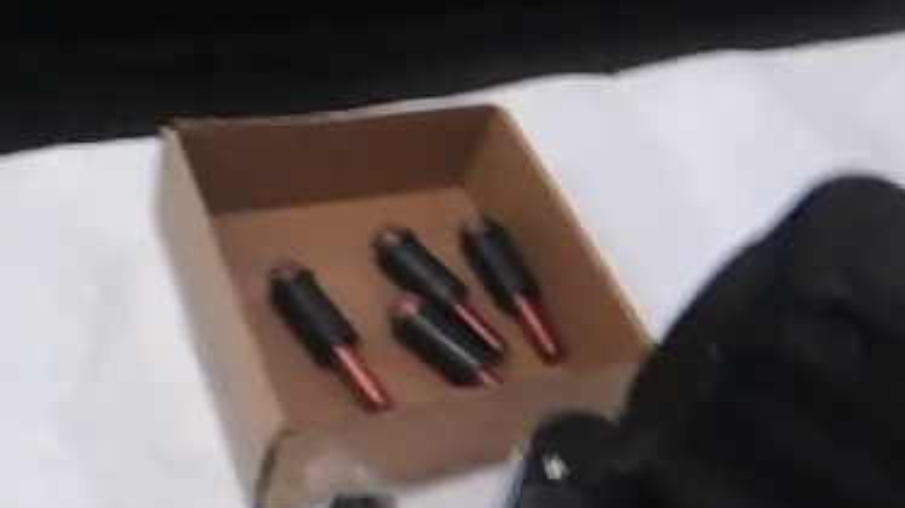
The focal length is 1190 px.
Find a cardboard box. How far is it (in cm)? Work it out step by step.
Location: (260, 194)
Opposite edges: (194, 335), (574, 219)
Size in pixels = sqrt((574 - 194)^2 + (335 - 219)^2) = 397 px
Real size ≈ 17.1 cm
Depth = focal length * real size / size in pixels = 1190 * 17.1 / 397 = 51.3 cm
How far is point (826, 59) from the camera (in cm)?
77.4
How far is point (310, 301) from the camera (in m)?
0.492
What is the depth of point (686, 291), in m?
0.575
